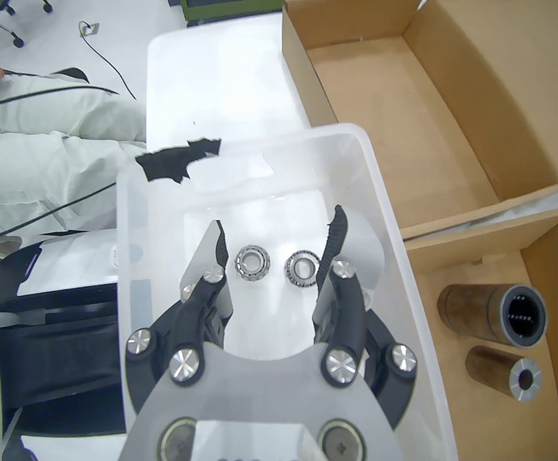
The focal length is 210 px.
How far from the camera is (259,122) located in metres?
0.278

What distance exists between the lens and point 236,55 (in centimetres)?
31.1

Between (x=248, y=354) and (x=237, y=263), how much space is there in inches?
3.62

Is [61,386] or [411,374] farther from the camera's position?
[61,386]

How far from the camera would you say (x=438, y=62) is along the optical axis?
268mm

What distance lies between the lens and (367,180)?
6.24 inches

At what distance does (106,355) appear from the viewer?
45.7cm

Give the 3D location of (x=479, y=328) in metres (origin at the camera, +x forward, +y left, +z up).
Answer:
(0.161, -0.176, -0.093)

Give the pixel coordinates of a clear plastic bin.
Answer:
(375, 184)

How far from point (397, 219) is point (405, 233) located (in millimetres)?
76

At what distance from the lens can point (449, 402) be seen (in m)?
0.184

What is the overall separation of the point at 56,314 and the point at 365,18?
902mm

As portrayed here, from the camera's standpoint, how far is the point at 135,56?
1126mm

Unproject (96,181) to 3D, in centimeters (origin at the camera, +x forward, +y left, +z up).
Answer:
(40.4, 35.5, 7.6)

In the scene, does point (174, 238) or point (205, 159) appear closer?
point (205, 159)

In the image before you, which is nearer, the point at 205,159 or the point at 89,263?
the point at 205,159

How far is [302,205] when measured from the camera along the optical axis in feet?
0.802

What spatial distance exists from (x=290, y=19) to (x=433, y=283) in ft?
1.205
